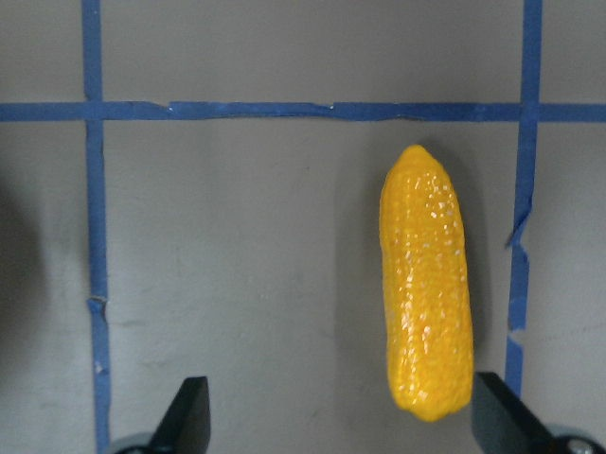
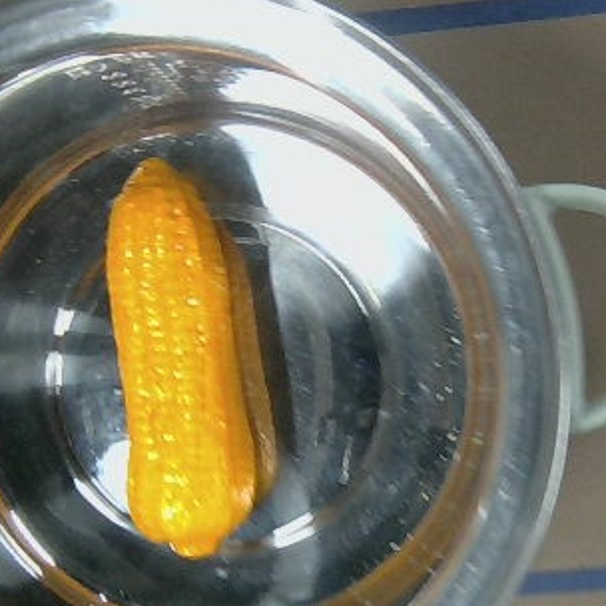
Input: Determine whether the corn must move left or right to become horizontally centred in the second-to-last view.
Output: left
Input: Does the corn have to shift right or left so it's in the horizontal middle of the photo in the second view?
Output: right
